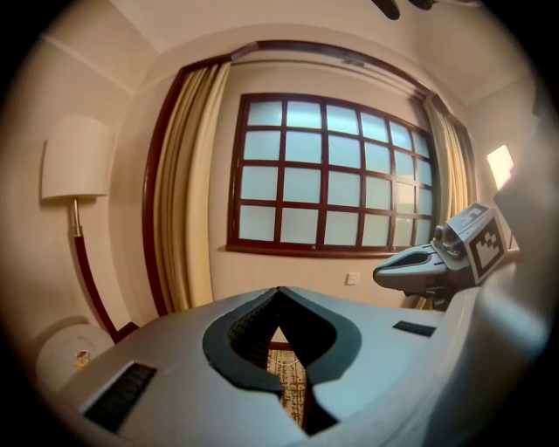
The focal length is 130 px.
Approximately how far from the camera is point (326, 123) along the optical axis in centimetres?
76.1

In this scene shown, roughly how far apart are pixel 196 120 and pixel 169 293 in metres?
1.05

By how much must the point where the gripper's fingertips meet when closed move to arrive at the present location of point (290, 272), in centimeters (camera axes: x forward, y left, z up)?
(71.3, -7.4, -28.0)

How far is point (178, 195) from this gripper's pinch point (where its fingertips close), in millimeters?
686

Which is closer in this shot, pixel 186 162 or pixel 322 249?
pixel 186 162

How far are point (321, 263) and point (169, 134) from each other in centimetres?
121.8

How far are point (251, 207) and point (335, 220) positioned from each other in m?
0.55

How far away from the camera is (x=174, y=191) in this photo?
553 millimetres

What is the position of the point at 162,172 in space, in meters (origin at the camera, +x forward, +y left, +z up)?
(0.567, 0.641, 0.274)

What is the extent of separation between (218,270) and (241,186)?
597 mm

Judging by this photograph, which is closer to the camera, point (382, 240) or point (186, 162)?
point (186, 162)

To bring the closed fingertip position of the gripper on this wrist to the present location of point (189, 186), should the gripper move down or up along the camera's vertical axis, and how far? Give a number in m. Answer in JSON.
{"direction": "up", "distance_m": 0.223}

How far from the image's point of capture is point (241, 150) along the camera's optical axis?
0.80m

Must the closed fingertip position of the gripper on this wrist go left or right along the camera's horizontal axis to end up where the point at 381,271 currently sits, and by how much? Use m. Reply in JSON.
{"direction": "right", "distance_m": 0.133}

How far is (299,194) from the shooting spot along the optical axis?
811mm

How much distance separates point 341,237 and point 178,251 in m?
0.95

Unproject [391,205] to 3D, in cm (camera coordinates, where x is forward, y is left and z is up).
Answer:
(77.6, -82.1, 11.7)

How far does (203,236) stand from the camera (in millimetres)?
685

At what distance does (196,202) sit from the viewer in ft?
2.00

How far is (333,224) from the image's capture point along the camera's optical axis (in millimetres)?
814

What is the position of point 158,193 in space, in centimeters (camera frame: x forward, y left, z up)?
(57.0, 65.4, 15.6)

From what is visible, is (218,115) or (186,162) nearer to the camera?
(186,162)

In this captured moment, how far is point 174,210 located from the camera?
55.3 cm

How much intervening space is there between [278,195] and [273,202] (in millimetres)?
52

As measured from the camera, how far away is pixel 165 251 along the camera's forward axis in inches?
23.88
